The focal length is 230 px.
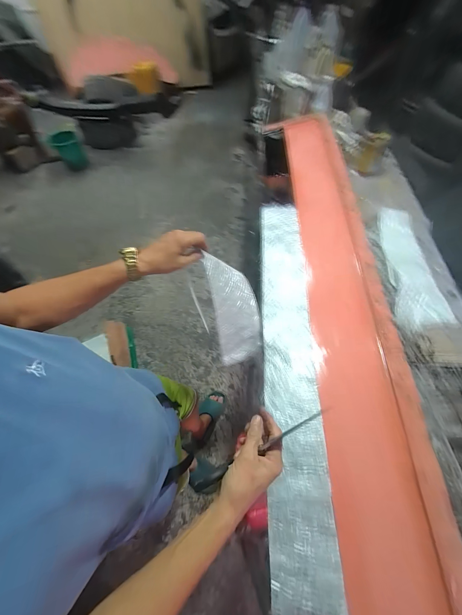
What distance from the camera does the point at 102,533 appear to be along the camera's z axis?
0.837ft

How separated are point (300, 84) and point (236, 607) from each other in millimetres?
2269

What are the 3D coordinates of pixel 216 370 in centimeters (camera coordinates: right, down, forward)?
(-8.7, 36.8, 137.3)

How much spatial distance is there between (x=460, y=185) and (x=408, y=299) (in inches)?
45.40

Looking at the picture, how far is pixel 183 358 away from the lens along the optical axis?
55.95 inches

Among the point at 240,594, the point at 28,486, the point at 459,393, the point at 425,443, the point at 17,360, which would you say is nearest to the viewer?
the point at 28,486

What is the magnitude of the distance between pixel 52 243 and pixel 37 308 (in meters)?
2.009

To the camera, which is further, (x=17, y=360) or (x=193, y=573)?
(x=193, y=573)

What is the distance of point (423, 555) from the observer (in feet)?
1.233

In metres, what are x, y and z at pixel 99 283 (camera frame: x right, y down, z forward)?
(-0.217, -0.039, 0.387)

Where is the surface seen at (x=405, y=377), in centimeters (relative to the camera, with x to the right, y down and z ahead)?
(36.9, 14.8, 49.5)

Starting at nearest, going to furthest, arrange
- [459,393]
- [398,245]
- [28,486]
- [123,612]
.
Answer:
[28,486]
[123,612]
[459,393]
[398,245]

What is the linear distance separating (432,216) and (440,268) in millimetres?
918

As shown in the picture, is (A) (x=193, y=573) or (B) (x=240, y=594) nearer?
(A) (x=193, y=573)

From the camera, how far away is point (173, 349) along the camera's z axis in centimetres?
144.8

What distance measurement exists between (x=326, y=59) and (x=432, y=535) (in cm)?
185.0

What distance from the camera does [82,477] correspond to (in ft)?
0.745

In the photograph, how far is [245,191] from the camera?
2104 mm

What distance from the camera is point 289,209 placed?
772 millimetres

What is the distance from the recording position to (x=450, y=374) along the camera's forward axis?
61.5 centimetres

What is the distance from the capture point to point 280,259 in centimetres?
68.8

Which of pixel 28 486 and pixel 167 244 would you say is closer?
pixel 28 486

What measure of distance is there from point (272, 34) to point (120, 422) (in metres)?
2.629
